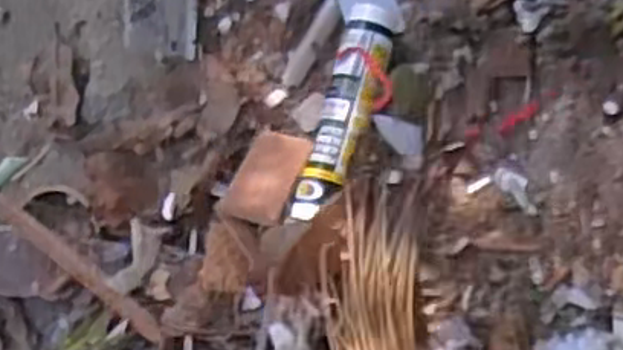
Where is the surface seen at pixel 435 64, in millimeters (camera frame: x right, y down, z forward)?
(122, -108, 965)

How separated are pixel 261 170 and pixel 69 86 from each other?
0.668ft

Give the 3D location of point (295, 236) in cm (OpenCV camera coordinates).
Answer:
(-1.4, 5.3, 85.1)

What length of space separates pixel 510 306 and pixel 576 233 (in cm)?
10.0

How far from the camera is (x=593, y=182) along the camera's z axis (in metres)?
0.961

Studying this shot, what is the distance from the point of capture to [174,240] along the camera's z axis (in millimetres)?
934

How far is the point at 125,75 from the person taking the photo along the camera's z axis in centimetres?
96.5

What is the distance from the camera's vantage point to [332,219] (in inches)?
34.80

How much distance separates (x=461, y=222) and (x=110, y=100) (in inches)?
14.18

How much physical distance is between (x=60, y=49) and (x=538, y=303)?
51.6 cm

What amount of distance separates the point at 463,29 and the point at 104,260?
0.410 m

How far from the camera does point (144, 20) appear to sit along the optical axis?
3.162ft

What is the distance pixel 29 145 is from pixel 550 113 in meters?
0.510

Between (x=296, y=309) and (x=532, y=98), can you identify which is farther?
(x=532, y=98)

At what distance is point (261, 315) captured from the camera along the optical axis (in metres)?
0.886

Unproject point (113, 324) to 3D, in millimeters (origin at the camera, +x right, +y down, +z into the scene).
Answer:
(-180, 136, 899)

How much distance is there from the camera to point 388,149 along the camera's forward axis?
924 millimetres

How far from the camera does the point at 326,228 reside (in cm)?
87.9

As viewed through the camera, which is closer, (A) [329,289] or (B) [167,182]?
(A) [329,289]

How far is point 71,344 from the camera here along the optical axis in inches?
37.84
